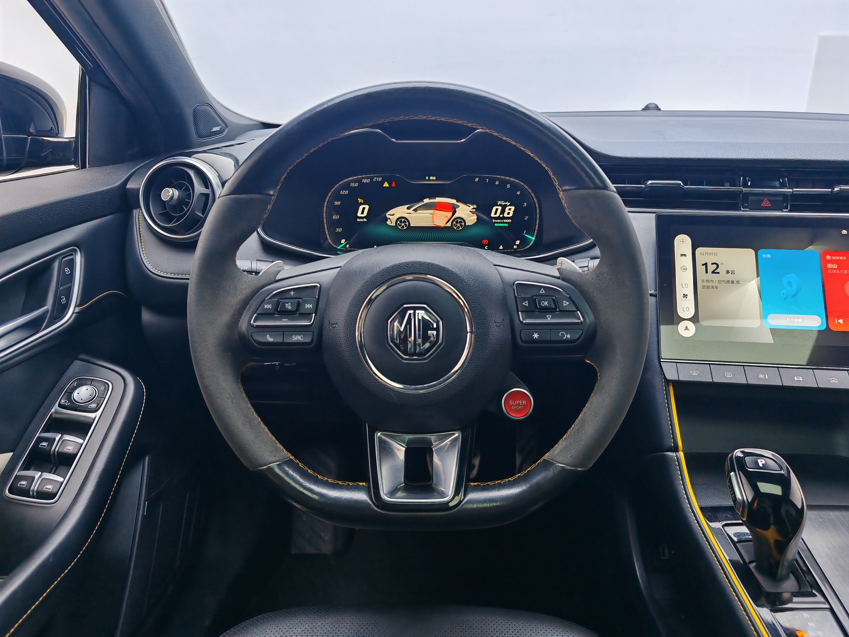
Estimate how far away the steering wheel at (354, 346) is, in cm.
54.8
